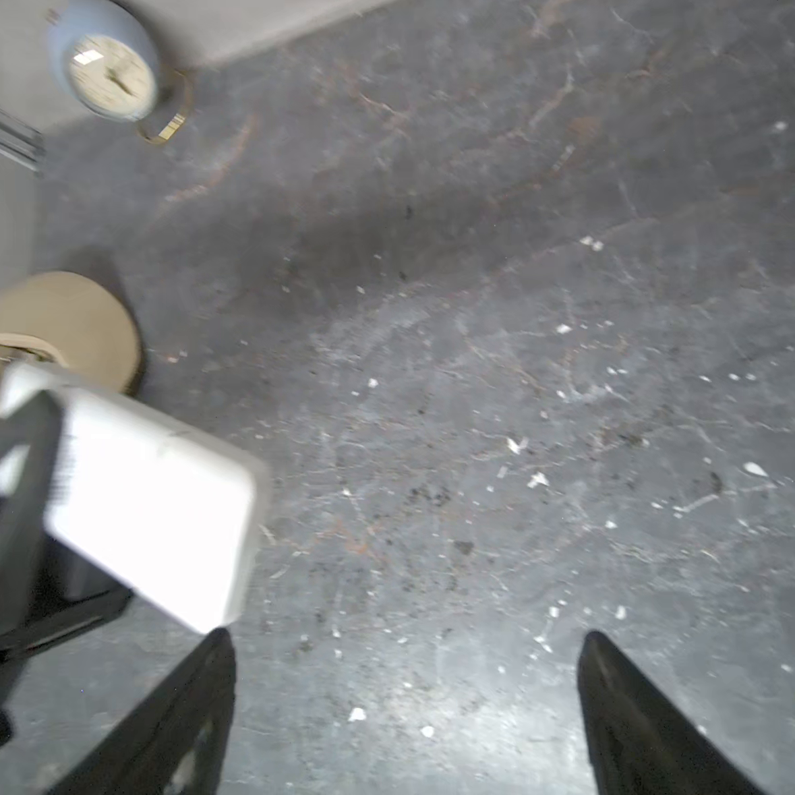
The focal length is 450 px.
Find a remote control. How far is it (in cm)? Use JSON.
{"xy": [153, 504], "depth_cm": 14.9}
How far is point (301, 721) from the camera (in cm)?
33.0
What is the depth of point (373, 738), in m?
0.306
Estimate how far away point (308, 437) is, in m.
0.354
